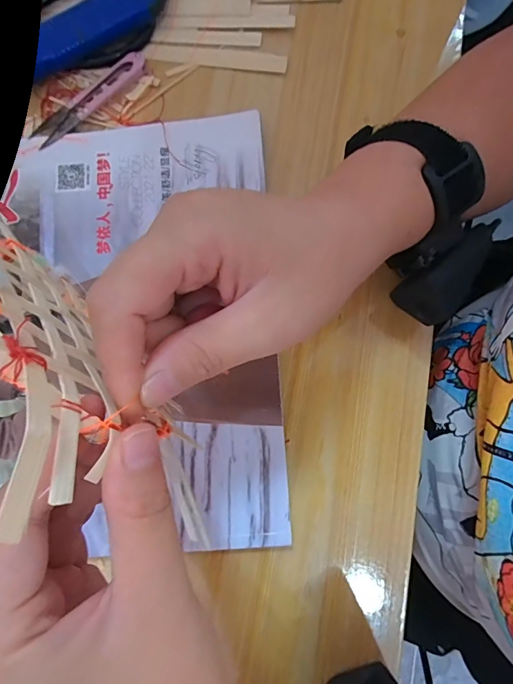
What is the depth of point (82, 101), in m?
0.291
